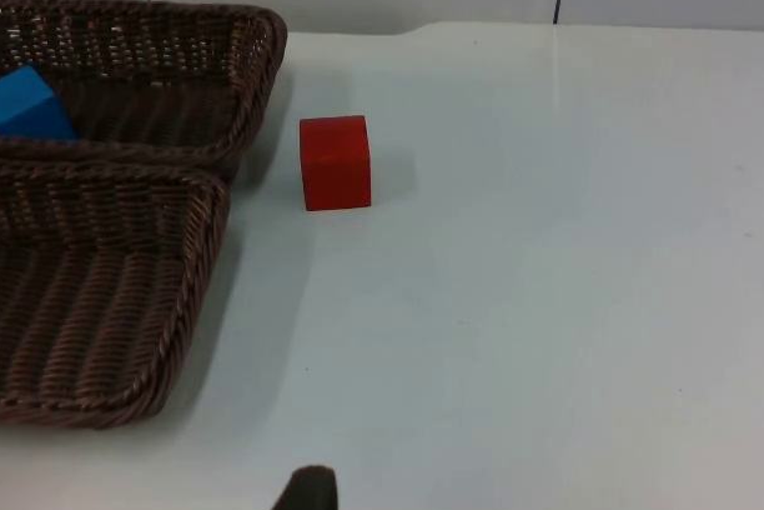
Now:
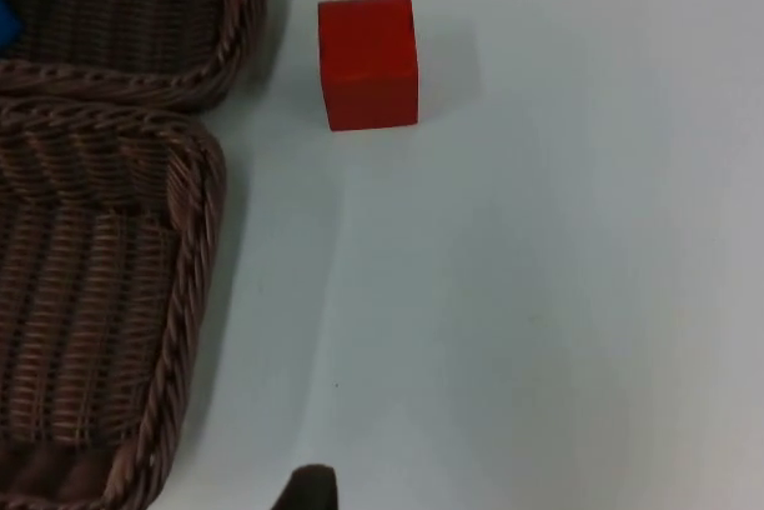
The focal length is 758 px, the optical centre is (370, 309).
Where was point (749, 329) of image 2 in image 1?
[627, 324]
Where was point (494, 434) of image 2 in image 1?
[434, 397]
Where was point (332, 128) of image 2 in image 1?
[308, 208]
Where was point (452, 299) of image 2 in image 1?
[399, 310]
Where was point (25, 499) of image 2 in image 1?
[55, 400]
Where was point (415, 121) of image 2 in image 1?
[369, 204]
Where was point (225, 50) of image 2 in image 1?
[234, 134]
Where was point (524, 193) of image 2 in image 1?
[452, 245]
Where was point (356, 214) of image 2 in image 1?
[325, 259]
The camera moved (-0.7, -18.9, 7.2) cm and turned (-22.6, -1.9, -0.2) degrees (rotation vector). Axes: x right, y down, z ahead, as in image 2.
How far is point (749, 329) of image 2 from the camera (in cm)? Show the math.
Same point in image 1: (627, 324)
Lens distortion: small
Without the rotation = (627, 324) rotated by (22.6, 1.9, 0.2) degrees = (677, 10)
Disparity in y = 10 - 329 = -319 px
Pixels from centre = 10 - 309 = -299 px
Depth = (focal length · move down - pixels from centre · move ahead) / disparity = (758 · (-18.9) - (-299) · 7.2) / (-319) = (-14326.2 - (-2152.8)) / (-319) = -12173.4 / (-319) = 38.2 cm
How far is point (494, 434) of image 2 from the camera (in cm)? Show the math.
Same point in image 1: (434, 397)
Lens distortion: small
Without the rotation = (434, 397) rotated by (22.6, 1.9, 0.2) degrees = (463, 92)
Disparity in y = 92 - 434 = -342 px
Pixels from centre = 92 - 309 = -217 px
Depth = (focal length · move down - pixels from centre · move ahead) / disparity = (758 · (-18.9) - (-217) · 7.2) / (-342) = (-14326.2 - (-1562.4)) / (-342) = -12763.8 / (-342) = 37.3 cm
